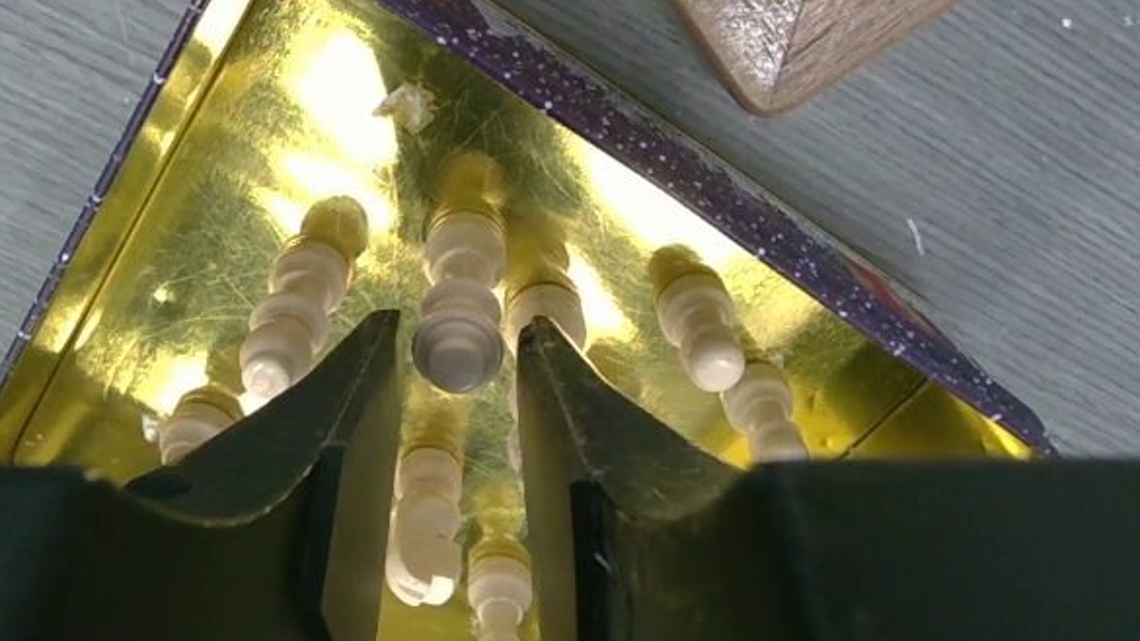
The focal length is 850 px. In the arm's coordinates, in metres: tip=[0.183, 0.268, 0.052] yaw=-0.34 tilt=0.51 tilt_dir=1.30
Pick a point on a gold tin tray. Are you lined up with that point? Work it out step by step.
Gold tin tray: at (266, 137)
Spot straight below the gripper: (454, 328)
Error right in the picture: about -0.042 m
Error up in the picture: about 0.025 m
Picture right, in the arm's axes = (cos(yaw), sin(yaw)) = (cos(-0.34), sin(-0.34)) = (0.943, -0.333)
Picture up, in the arm's axes = (-sin(yaw), cos(yaw)) = (0.333, 0.943)
Move = error right * picture right + error up * picture up = -0.042 * (0.943, -0.333) + 0.025 * (0.333, 0.943) = (-0.031, 0.038) m
New position = tip + move = (0.183, 0.268) + (-0.031, 0.038) = (0.152, 0.306) m
Distance to move = sqrt((-0.031)^2 + 0.038^2) = 0.049 m
Lined up (within 0.02 m)? 0.049 >= 0.02, so no
